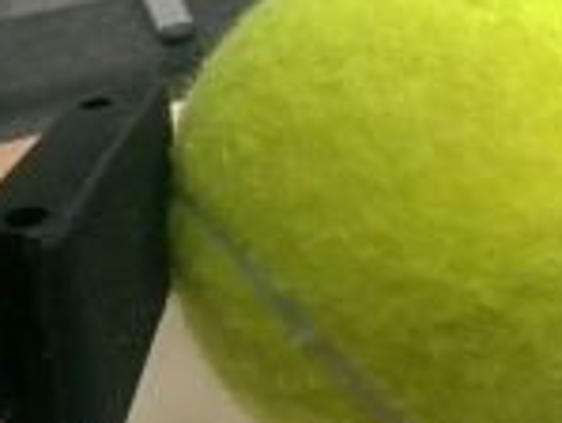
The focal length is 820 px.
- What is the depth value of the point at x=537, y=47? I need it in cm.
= 6.7
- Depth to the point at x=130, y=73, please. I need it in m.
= 1.561
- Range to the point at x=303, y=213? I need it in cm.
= 6.9
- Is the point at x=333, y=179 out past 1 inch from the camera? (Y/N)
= Y.
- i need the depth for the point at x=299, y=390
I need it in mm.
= 75
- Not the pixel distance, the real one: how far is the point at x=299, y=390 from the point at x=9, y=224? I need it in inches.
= 1.2
